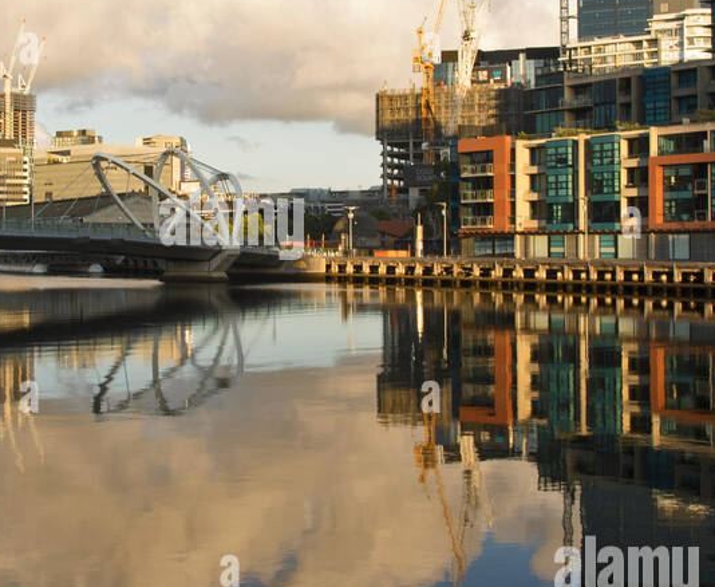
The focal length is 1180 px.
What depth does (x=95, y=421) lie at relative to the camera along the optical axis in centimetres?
3758

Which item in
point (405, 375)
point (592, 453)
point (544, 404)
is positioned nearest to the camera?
point (592, 453)

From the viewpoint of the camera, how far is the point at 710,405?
133ft

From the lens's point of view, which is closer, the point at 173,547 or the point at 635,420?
the point at 173,547

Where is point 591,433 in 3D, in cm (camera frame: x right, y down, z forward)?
(664, 404, 3496)

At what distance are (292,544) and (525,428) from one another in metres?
15.4

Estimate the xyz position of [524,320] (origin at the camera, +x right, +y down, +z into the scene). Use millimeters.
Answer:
(10627, 1796, 78097)

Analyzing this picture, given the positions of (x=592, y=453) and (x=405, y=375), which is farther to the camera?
(x=405, y=375)

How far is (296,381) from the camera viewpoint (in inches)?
1930

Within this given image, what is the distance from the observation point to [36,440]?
33.7 meters

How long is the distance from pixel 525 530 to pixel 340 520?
370 centimetres

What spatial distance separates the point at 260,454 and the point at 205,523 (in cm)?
790

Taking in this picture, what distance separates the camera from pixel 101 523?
2363 centimetres

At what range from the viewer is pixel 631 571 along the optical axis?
20.8 meters

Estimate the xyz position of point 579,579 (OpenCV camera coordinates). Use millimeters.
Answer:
(3683, 4818, 20441)

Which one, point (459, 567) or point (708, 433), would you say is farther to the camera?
point (708, 433)

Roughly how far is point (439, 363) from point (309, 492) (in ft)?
92.0

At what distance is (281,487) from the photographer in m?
27.5

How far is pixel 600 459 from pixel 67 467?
44.6 feet

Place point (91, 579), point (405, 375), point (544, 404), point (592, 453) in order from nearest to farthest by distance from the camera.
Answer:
point (91, 579) → point (592, 453) → point (544, 404) → point (405, 375)

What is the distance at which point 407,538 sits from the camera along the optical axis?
23.1 meters

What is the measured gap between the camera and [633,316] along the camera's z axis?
80789mm

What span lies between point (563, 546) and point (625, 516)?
265cm
